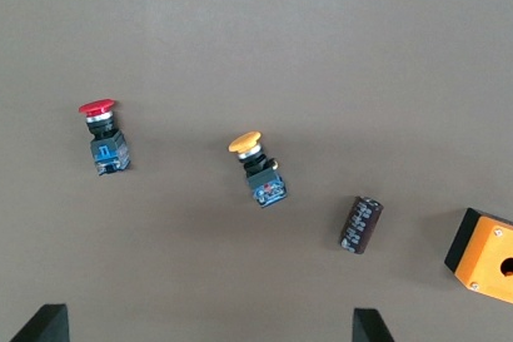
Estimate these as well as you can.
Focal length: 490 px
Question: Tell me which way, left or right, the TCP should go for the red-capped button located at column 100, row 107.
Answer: Relative to the gripper, the red-capped button located at column 100, row 107 is on the left.

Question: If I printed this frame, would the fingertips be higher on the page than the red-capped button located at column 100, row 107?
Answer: No.

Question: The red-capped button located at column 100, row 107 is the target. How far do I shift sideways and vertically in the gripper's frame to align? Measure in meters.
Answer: To line the gripper up with the red-capped button located at column 100, row 107 in its own frame, it should move 0.143 m to the left and 0.057 m up.

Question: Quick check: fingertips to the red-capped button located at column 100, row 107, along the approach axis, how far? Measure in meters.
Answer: The forward offset of the red-capped button located at column 100, row 107 from the gripper's fingertips along the gripper's axis is 0.365 m.

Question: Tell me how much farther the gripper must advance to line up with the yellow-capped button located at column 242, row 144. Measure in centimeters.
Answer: The along-axis distance from the fingertips to the yellow-capped button located at column 242, row 144 works out to 36.7 cm.

